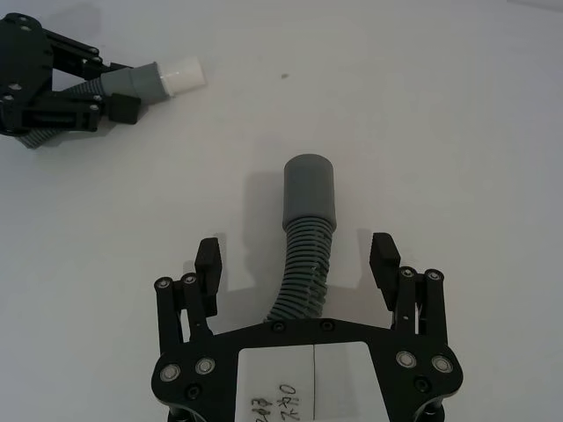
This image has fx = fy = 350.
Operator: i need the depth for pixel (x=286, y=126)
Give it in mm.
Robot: 243 millimeters or so.
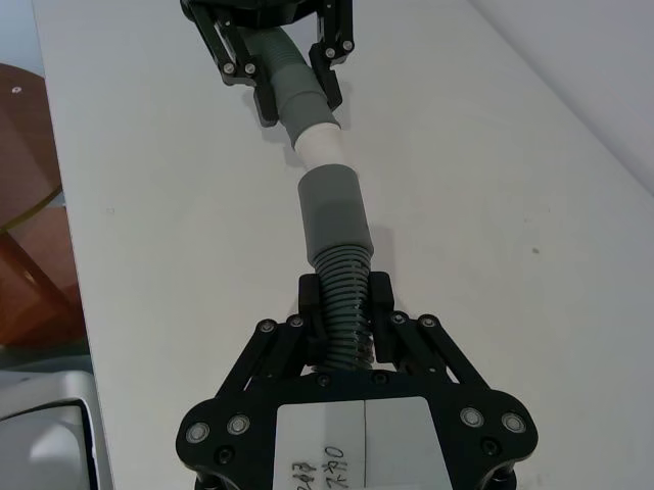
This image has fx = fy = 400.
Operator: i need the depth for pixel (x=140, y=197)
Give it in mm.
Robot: 336 millimeters or so.
